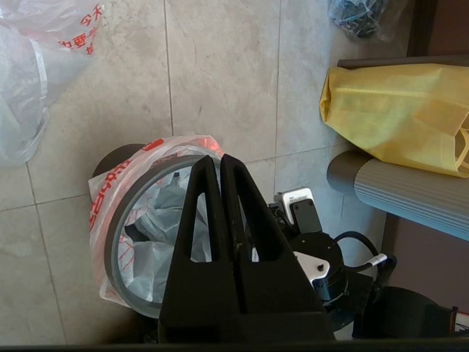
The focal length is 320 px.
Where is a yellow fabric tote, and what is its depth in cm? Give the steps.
Location: (415, 111)
Edge pixels: (407, 166), (416, 64)
Apparent span = sqrt((416 - 407)^2 + (166 - 64)^2) = 102 px
Real span: about 23.8 cm
Distance = focal length * real span / apparent span = 320 * 23.8 / 102 = 74.7 cm
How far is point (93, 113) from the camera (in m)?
0.639
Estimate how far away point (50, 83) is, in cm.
51.1
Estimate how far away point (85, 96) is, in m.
0.625
